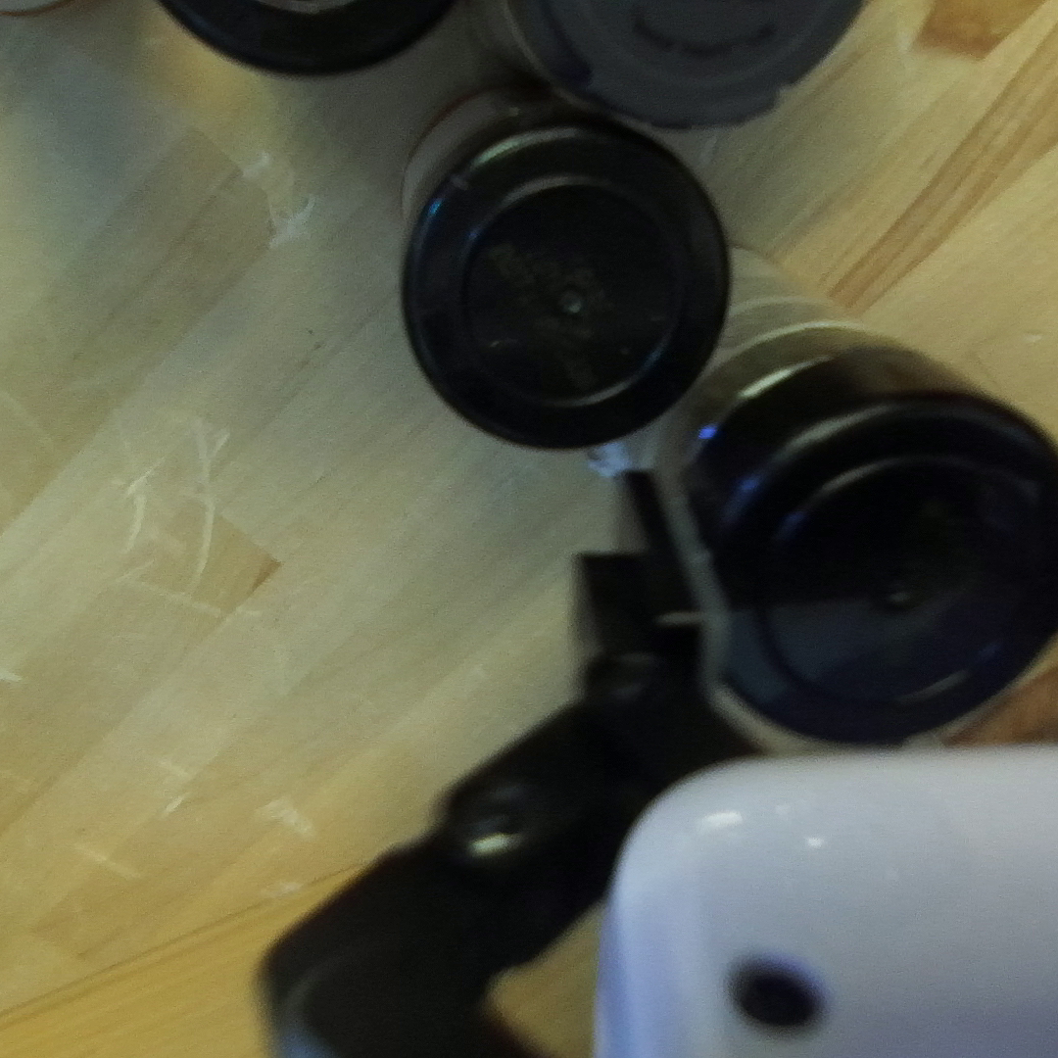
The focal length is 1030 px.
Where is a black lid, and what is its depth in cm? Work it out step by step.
Position in the image: (564, 263)
Opposite edges: (491, 432), (639, 136)
Span in pixels = sqrt((639 - 491)**2 + (432 - 136)**2) = 331 px
Real span ~ 4.3 cm
Depth = focal length * real span / span in pixels = 1030 * 4.3 / 331 = 13.4 cm
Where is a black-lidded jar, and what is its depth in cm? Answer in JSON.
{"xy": [689, 64], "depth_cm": 12.0}
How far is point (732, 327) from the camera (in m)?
0.16
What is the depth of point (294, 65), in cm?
12.3
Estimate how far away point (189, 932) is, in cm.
32.1
